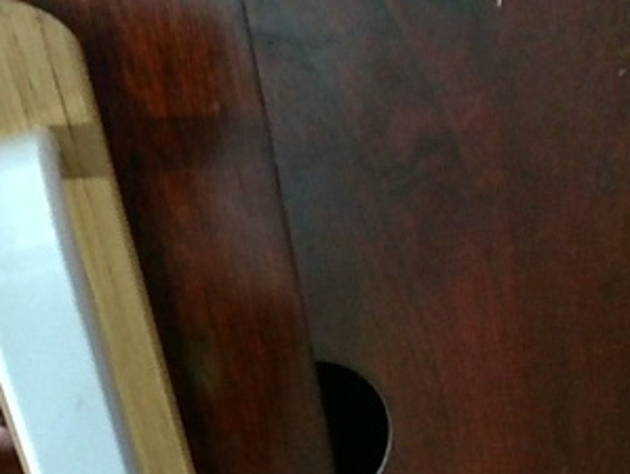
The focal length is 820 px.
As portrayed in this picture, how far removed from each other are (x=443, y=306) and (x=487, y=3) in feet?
0.223

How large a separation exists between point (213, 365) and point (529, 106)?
9.6 cm

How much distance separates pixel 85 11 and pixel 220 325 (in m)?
0.058

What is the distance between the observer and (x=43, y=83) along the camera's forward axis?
0.407 ft

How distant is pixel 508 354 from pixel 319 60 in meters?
0.085

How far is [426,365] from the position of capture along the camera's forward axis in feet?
0.662

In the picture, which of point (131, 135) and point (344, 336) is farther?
point (344, 336)

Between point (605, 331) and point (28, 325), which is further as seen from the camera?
point (605, 331)

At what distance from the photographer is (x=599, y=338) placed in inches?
8.27

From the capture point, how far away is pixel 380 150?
0.188 m

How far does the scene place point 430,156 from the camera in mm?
191

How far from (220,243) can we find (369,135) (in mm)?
56

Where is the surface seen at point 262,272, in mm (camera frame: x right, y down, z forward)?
(-10, 7, 148)

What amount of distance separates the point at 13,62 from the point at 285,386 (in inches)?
2.93

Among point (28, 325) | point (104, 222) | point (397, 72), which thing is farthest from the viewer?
point (397, 72)

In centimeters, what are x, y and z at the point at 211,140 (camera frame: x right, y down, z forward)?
(-1.8, -1.6, 14.2)

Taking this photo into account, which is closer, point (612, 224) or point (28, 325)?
point (28, 325)

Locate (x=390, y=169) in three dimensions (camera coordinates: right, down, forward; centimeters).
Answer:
(1.6, -1.5, 19.0)

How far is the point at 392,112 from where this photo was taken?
187 mm

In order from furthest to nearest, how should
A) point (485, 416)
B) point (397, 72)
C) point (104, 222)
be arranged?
point (485, 416), point (397, 72), point (104, 222)

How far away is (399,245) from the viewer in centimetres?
19.4

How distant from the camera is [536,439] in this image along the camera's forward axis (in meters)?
0.213

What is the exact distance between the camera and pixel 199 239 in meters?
0.144
